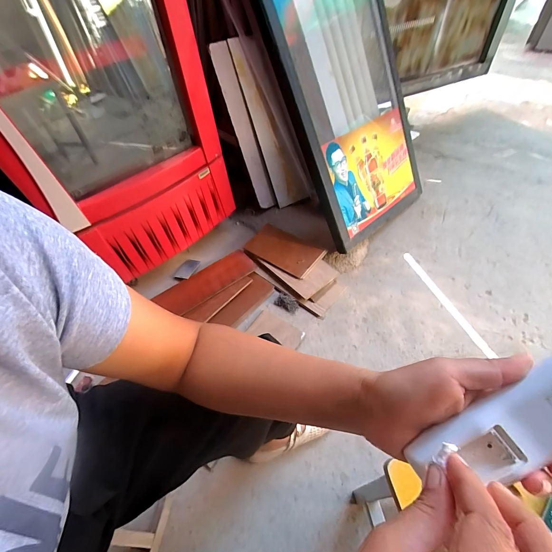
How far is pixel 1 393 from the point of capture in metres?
0.176

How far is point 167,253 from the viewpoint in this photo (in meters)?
1.018

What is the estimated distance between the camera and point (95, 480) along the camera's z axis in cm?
33.1

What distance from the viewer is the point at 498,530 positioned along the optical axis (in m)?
0.140

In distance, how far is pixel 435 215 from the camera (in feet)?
3.973

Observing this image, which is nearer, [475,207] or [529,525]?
[529,525]

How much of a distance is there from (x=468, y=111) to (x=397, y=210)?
1.354 meters

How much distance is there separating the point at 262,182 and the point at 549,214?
119.5 centimetres

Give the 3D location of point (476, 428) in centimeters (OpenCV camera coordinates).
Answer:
(13.6, 10.4, 19.6)

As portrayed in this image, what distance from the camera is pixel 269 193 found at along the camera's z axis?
134.3 centimetres

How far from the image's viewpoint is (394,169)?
3.847ft

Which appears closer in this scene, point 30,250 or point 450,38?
point 30,250

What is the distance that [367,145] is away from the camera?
1054 millimetres

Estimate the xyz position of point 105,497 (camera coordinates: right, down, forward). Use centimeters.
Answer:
(-19.1, 24.7, 32.3)

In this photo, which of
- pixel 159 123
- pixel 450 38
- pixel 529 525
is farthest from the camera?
pixel 450 38

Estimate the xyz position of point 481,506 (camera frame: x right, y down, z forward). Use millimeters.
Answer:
(107, 121, 151)

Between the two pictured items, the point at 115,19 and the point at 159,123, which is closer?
the point at 159,123

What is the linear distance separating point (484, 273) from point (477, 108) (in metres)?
1.659

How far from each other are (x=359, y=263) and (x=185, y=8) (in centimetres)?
91.0

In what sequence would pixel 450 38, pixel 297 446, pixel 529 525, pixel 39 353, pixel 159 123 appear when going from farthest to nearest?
pixel 450 38 > pixel 159 123 > pixel 297 446 > pixel 39 353 > pixel 529 525

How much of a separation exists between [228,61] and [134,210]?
64.4 cm

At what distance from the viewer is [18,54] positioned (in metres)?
1.885

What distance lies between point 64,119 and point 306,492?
2339mm
